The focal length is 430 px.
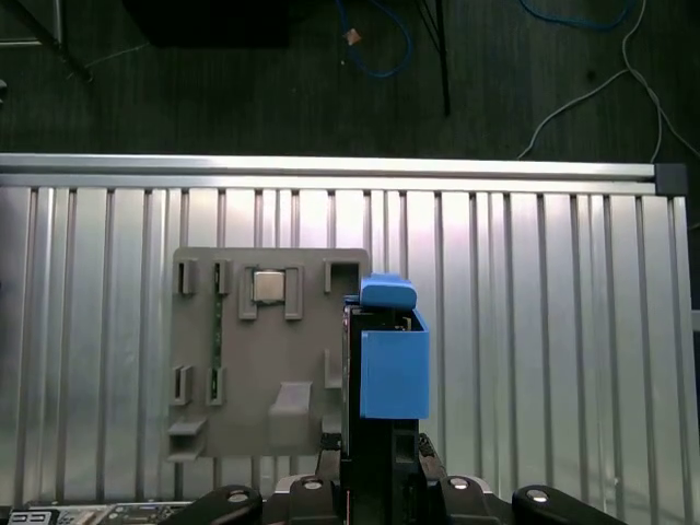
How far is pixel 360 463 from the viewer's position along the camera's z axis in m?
0.124

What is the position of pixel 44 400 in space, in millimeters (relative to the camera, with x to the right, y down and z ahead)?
(-316, 137, 442)

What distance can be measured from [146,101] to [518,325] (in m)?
1.283

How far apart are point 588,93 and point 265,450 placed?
1.483 m

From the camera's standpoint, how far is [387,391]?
0.117m

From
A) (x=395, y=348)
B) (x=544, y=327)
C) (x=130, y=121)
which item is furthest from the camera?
(x=130, y=121)

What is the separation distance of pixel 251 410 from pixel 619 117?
1.499m

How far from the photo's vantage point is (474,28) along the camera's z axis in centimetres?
138.1

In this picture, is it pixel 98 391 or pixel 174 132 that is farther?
pixel 174 132

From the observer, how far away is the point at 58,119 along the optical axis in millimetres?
1280

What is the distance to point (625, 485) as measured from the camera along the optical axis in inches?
18.47

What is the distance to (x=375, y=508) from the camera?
0.124m

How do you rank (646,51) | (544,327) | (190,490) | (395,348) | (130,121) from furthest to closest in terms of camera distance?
(646,51) → (130,121) → (544,327) → (190,490) → (395,348)

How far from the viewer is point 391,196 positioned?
0.481 m

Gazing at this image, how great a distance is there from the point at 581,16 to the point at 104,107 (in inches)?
60.88

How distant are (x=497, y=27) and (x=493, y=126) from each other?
33.3 centimetres

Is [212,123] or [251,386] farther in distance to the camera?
[212,123]

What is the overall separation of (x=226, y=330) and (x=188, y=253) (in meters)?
0.091

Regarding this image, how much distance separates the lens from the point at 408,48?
4.465ft

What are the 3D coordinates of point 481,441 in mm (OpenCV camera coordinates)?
(142, 187, 464)

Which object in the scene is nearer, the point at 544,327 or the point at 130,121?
the point at 544,327

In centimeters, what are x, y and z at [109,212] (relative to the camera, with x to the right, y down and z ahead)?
(-25.8, -5.9, 46.2)

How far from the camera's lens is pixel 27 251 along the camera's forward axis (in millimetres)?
450
